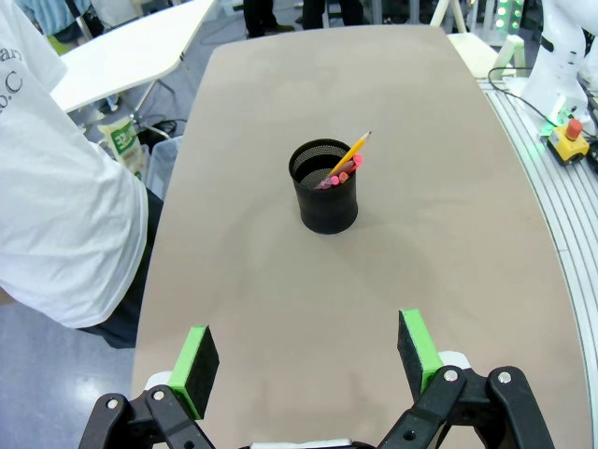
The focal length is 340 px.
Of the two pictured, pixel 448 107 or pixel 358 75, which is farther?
pixel 358 75

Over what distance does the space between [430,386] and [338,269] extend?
13.64 inches

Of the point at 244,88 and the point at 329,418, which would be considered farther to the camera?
the point at 244,88

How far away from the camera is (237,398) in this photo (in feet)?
1.209

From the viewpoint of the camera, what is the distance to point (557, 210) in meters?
0.560

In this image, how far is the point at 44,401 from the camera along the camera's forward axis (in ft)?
4.366

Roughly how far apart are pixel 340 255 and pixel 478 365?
0.743ft

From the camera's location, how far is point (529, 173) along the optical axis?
0.616 m

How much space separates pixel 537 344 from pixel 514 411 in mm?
366

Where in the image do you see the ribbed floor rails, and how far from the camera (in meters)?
[540,165], 0.620 meters

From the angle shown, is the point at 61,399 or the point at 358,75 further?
the point at 61,399

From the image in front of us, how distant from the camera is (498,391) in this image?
80mm

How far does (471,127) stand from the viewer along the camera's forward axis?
523mm

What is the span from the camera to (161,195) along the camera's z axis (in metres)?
1.720

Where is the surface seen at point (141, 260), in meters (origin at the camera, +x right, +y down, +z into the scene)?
(-0.326, 0.058, 0.645)

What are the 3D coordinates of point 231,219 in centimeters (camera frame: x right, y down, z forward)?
(-10.3, -2.0, 50.2)

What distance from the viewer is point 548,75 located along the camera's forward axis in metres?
0.582

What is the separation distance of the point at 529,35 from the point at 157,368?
351.5 centimetres
